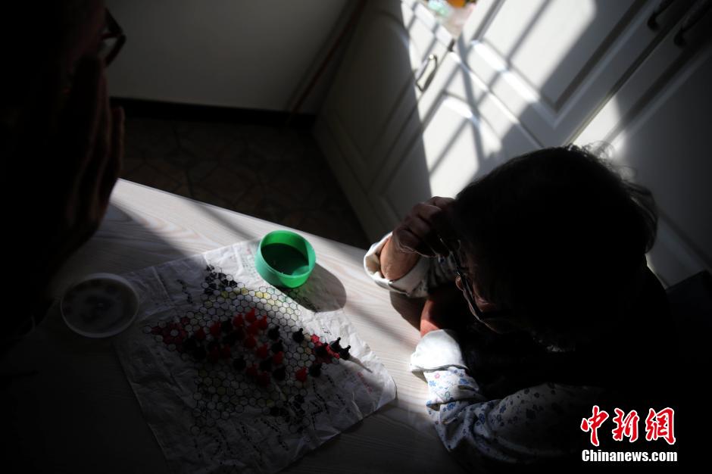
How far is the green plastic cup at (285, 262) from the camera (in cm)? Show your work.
Edges: (254, 259), (316, 259)
Actual size ≈ 14.0 cm
Apparent size = 316 - 254 = 62 px
Focal length ≈ 470 px
Distance from the camera = focal length × actual size / apparent size = 470 × 14.0 / 62 = 106.1 cm
